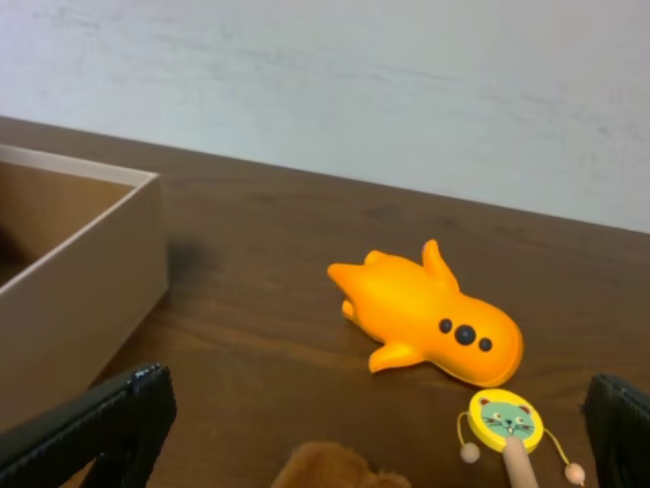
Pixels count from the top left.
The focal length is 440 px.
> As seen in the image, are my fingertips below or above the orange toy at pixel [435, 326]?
Below
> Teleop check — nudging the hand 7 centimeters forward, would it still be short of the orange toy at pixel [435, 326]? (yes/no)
Yes
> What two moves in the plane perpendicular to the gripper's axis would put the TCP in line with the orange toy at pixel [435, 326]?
4.0 centimeters right, 10.7 centimeters down
